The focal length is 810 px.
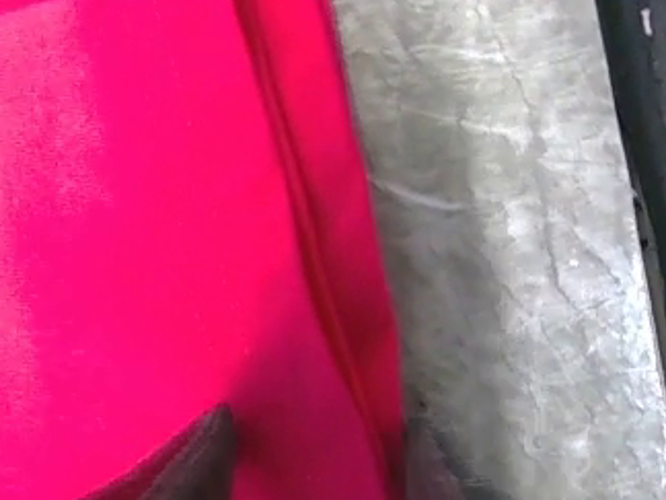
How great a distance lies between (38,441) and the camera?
0.16 meters

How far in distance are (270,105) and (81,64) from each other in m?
0.04

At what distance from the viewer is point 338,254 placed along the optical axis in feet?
0.48

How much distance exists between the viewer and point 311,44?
14.8 cm

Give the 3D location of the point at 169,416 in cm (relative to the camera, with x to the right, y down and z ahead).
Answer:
(-3.2, 3.2, 15.4)

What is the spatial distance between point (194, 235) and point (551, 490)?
0.269ft

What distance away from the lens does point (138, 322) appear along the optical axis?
0.15 metres

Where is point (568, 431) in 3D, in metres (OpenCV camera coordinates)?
(0.044, 0.033, 0.145)

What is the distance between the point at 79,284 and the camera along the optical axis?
0.16 metres

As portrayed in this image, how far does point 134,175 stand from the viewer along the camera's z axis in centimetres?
15.3

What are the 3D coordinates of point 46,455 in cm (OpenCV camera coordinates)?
(-5.8, 4.2, 16.1)

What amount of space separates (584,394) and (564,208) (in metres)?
0.03

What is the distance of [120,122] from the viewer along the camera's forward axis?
0.15m

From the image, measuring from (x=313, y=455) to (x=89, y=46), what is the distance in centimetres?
8.7

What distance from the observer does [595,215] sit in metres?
0.14

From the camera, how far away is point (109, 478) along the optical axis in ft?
0.52

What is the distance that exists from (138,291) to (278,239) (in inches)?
1.16

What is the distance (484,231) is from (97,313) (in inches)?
2.96
